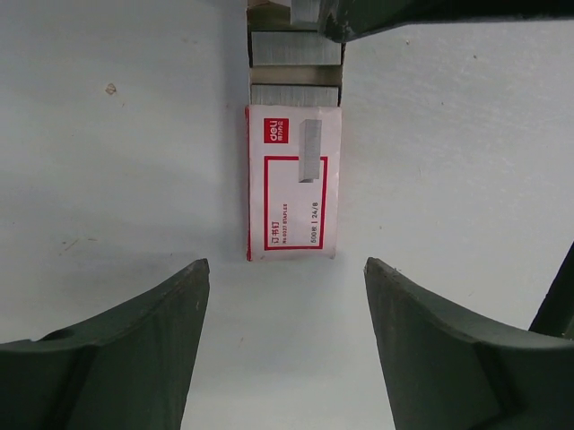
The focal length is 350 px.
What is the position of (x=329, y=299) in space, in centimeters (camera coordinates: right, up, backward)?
(2.0, -4.2, -18.2)

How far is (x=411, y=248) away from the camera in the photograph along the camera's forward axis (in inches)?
7.15

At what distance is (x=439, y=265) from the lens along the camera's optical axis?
0.187 meters

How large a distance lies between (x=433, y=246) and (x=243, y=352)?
0.114 metres

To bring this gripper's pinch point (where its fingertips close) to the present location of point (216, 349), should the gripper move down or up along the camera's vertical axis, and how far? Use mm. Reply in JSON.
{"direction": "down", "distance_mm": 50}

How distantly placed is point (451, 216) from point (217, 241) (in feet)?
0.390

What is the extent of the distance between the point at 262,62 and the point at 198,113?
3.4 centimetres

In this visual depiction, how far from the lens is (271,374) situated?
18.9 centimetres

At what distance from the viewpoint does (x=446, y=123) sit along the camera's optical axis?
0.543 feet

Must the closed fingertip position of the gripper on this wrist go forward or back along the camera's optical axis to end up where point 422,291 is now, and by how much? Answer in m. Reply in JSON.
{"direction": "back", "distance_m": 0.046}

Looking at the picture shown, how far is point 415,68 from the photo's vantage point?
0.156 metres

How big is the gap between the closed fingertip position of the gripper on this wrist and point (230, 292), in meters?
0.040

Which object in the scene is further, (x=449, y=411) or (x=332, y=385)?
(x=332, y=385)

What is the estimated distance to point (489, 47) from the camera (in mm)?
159

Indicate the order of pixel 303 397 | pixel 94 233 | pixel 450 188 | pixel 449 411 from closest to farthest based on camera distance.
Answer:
pixel 449 411 < pixel 94 233 < pixel 450 188 < pixel 303 397

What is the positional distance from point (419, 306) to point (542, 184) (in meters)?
0.141

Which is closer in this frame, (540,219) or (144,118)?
(144,118)

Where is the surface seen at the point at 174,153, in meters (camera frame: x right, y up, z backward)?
(-0.050, 0.028, -0.150)

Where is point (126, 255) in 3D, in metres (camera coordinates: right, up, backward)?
(-0.074, -0.017, -0.158)

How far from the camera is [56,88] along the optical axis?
136mm

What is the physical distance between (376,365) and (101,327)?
0.531 feet

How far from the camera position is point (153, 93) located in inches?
5.59

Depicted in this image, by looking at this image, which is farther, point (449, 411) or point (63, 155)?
point (63, 155)

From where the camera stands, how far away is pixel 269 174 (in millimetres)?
149

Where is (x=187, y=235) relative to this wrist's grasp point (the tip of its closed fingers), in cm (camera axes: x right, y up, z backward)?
(-4.5, 1.0, -1.1)

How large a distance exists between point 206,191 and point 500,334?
4.82 inches

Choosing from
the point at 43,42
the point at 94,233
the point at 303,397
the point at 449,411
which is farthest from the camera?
the point at 303,397
